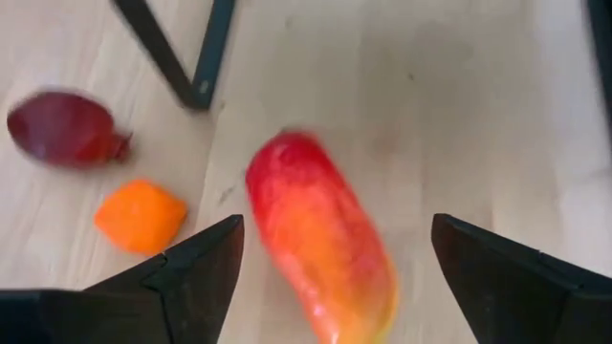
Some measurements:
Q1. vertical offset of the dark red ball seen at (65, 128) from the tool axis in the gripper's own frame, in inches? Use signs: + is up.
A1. +0.9

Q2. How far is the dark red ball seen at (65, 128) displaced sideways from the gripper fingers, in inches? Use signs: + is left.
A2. +5.4

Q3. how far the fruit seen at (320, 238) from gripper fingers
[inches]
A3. 1.2

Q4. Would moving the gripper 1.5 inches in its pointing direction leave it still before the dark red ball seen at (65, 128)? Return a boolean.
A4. True

